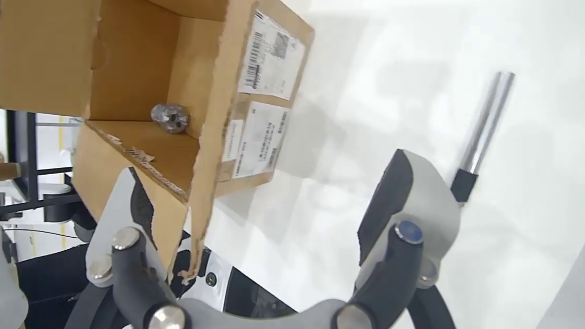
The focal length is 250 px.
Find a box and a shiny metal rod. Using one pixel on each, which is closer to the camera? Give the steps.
Box: at (162, 26), depth ≈ 47.9 cm
Shiny metal rod: at (503, 82), depth ≈ 24.3 cm
Comparison: 24.3 < 47.9
Closer to the camera: shiny metal rod
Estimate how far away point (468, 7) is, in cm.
25.5
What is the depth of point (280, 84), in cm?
32.9
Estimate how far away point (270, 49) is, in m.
0.282
